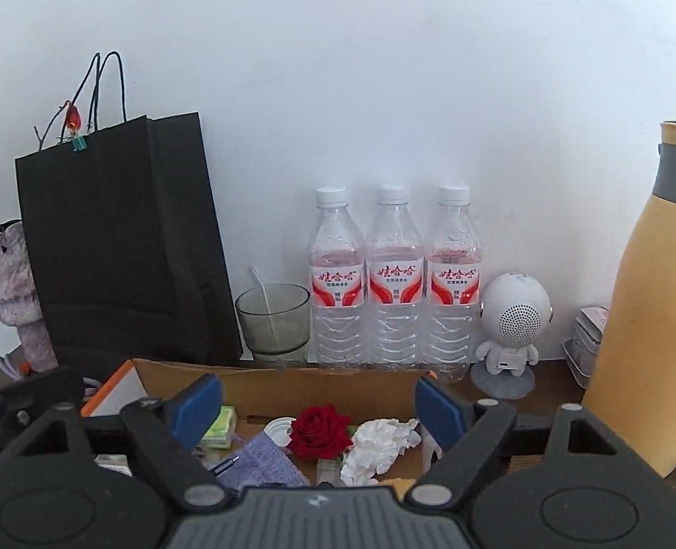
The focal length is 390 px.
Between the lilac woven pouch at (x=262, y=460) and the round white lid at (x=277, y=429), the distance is 5.0 centimeters.
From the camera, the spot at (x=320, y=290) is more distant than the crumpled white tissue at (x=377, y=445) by 9.6 centimeters.
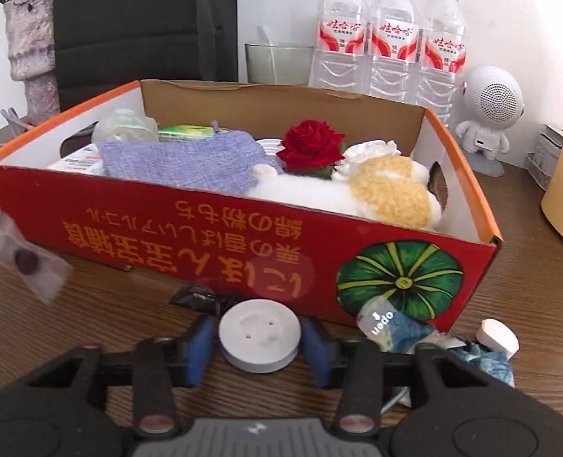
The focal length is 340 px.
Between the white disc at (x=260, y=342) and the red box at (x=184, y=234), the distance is 6.3 centimeters.
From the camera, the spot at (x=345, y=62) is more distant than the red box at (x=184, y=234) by 20.2 centimeters.
